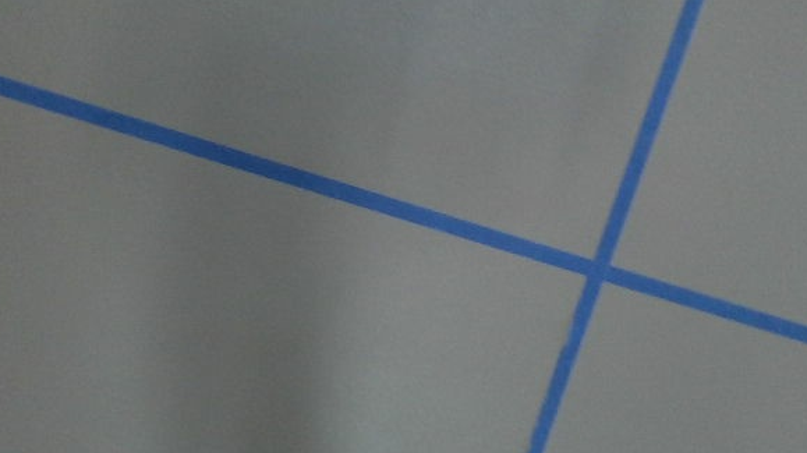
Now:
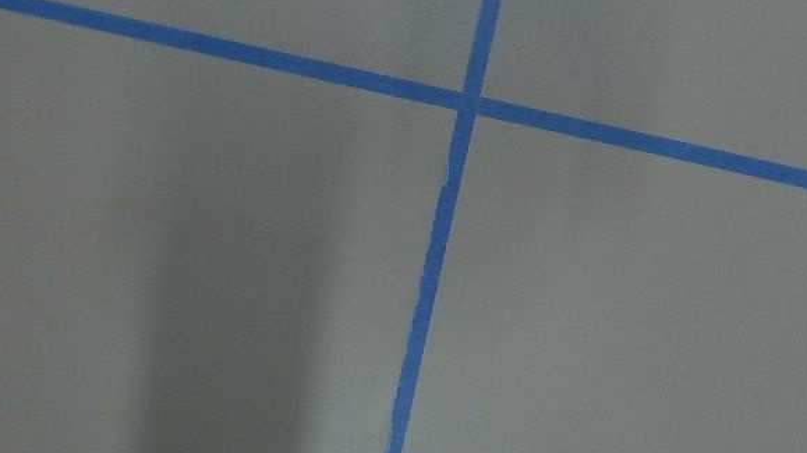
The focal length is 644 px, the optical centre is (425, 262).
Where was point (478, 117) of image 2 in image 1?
[605, 283]
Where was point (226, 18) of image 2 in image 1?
[375, 170]
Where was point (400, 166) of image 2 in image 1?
[526, 323]
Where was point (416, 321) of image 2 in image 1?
out of view
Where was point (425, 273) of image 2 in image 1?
[539, 424]
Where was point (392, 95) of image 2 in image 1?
[526, 256]
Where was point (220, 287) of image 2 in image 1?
[346, 424]
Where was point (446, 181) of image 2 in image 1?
[568, 341]
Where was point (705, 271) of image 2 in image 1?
[796, 439]
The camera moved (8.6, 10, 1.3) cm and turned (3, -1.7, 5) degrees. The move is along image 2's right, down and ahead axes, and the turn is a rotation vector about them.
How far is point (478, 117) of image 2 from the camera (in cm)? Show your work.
Same point in image 1: (605, 283)
Lens distortion: small
Without the rotation = (605, 283) rotated by (-3, 1.7, -5) degrees = (629, 300)
Disparity in y = 300 - 117 = 183 px
Pixels from centre = 300 - 262 = 38 px
Depth = (focal length × move down - pixels from centre × move ahead) / disparity = (644 × 10 - 38 × 1.3) / 183 = (6440 - 49.4) / 183 = 6390.6 / 183 = 34.9 cm
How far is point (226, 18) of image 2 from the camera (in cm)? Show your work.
Same point in image 1: (375, 170)
Lens distortion: small
Without the rotation = (375, 170) rotated by (-3, 1.7, -5) degrees = (388, 208)
Disparity in y = 208 - 18 = 190 px
Pixels from centre = 208 - 262 = -54 px
Depth = (focal length × move down - pixels from centre × move ahead) / disparity = (644 × 10 - (-54) × 1.3) / 190 = (6440 - (-70.2)) / 190 = 6510.2 / 190 = 34.3 cm
